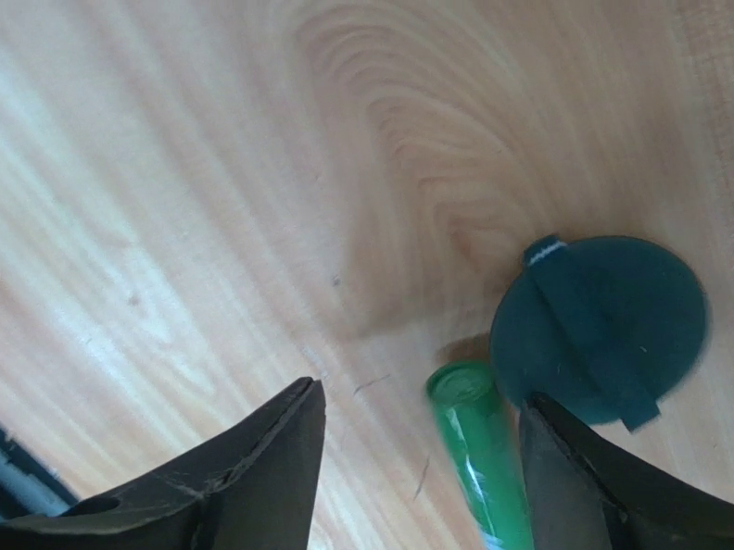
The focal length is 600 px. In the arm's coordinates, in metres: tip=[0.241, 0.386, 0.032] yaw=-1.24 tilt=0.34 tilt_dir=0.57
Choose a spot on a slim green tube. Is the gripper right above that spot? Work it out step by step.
Slim green tube: at (481, 464)
Going straight down, the gripper lands at: (423, 375)
Error right in the image ≈ 0.016 m
Error up in the image ≈ -0.021 m
Image right, in the arm's axes = (cos(yaw), sin(yaw)) = (cos(-1.24), sin(-1.24)) = (0.325, -0.946)
Image up, in the arm's axes = (-sin(yaw), cos(yaw)) = (0.946, 0.325)
Move = error right × image right + error up × image up = 0.016 × (0.325, -0.946) + (-0.021) × (0.946, 0.325) = (-0.015, -0.022) m
Target = tip + move = (0.241, 0.386) + (-0.015, -0.022) = (0.226, 0.364) m
Distance to move = √((-0.015)² + (-0.022)²) = 0.027 m
Lined up (within 0.02 m)? 0.027 ≥ 0.02, so no
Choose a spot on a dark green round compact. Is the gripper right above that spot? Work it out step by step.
Dark green round compact: at (601, 329)
Going straight down, the gripper lands at: (423, 375)
Error right in the image ≈ 0.043 m
Error up in the image ≈ 0.019 m
Image right, in the arm's axes = (cos(yaw), sin(yaw)) = (cos(-1.24), sin(-1.24)) = (0.325, -0.946)
Image up, in the arm's axes = (-sin(yaw), cos(yaw)) = (0.946, 0.325)
Move = error right × image right + error up × image up = 0.043 × (0.325, -0.946) + 0.019 × (0.946, 0.325) = (0.032, -0.035) m
Target = tip + move = (0.241, 0.386) + (0.032, -0.035) = (0.273, 0.351) m
Distance to move = √(0.032² + (-0.035)²) = 0.047 m
Lined up (within 0.02 m)? 0.047 ≥ 0.02, so no
